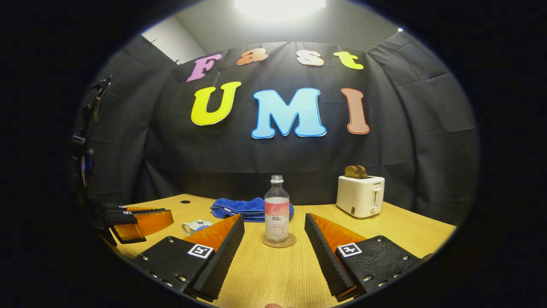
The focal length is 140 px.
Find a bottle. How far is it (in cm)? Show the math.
Location: (276, 198)
Opposite edges: (264, 208), (289, 208)
Apparent size = 289 - 264 = 25 px
Actual size: about 5.5 cm
Distance from the camera = focal length * actual size / apparent size = 140 * 5.5 / 25 = 30.8 cm
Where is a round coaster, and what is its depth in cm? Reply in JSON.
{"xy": [291, 240], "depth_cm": 29.5}
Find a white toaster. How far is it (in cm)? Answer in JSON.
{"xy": [360, 198], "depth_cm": 37.8}
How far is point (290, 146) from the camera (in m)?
0.634
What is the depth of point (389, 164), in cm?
54.8
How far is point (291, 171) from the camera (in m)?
0.627
